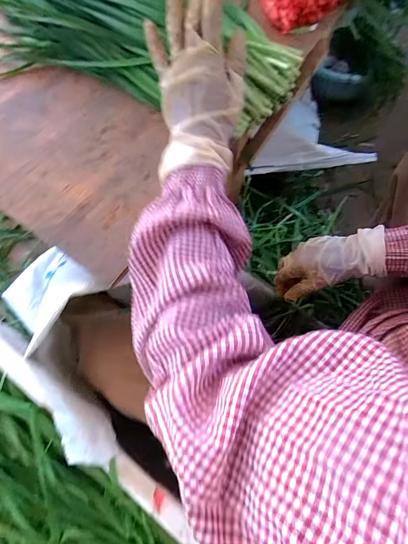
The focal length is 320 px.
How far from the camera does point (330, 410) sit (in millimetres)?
149

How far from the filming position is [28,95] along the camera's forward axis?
0.411m

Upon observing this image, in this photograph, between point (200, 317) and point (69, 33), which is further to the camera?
point (69, 33)

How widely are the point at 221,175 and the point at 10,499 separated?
0.470 metres

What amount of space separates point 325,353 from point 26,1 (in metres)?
0.575

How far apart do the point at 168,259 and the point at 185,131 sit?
0.139 metres

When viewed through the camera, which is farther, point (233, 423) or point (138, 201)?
point (138, 201)

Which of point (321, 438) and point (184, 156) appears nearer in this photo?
point (321, 438)

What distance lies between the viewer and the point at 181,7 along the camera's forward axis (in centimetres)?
28.2

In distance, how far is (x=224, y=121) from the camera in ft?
0.980

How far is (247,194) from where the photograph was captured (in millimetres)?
680

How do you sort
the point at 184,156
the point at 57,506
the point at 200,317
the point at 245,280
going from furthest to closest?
the point at 245,280, the point at 57,506, the point at 184,156, the point at 200,317

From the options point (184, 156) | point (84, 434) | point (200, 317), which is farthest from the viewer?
point (84, 434)

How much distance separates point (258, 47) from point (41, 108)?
284mm

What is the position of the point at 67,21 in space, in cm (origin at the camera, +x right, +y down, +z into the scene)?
(-17.6, -32.2, 39.3)

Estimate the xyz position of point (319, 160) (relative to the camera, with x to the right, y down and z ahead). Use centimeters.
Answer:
(23.7, -23.0, 65.4)

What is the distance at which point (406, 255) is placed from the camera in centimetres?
36.8

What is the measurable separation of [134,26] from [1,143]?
215mm

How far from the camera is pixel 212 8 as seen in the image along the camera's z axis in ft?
0.900

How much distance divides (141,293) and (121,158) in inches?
7.82

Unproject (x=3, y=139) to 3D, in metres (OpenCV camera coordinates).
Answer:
(-0.253, -0.168, 0.387)

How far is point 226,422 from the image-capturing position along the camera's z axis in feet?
0.530

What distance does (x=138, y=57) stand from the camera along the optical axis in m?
0.380
